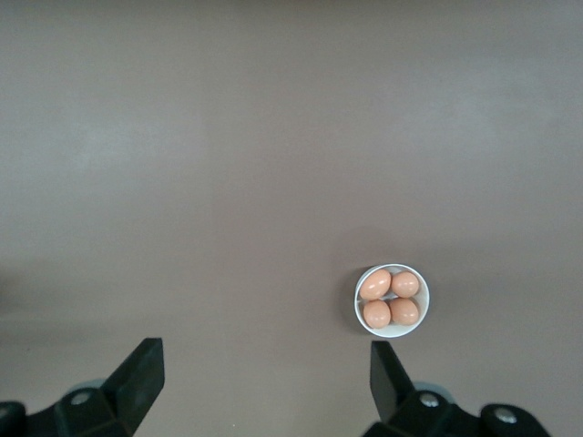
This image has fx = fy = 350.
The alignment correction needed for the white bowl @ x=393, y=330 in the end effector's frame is 17.3 centimetres right and 15.9 centimetres down.
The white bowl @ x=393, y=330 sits 44.2 centimetres from the gripper's fingertips.
